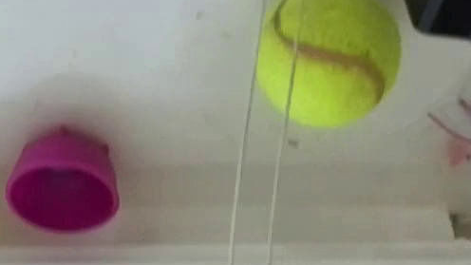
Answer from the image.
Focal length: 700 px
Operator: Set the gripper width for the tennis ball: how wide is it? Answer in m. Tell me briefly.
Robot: 0.062 m, roughly.
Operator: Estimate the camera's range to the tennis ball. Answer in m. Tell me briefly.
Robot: Depth: 0.297 m.
